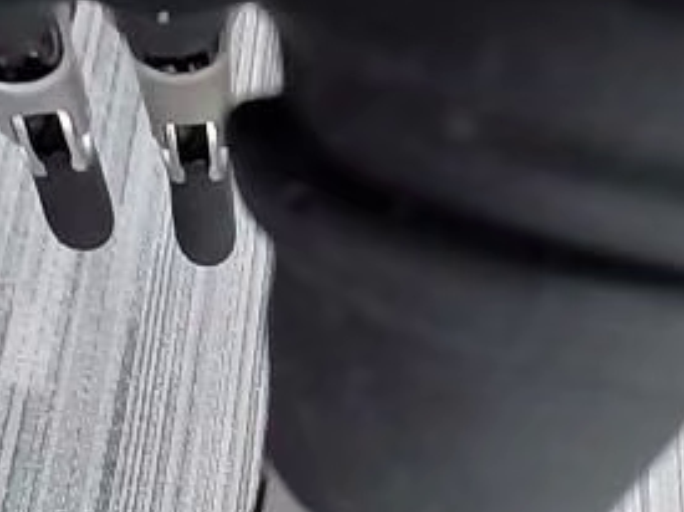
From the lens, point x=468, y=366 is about 8.7 centimetres away.
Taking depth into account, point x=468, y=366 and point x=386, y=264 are 1.6 centimetres apart.
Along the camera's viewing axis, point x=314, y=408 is 9.9 centimetres out.
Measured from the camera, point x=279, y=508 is 11.2 centimetres away.
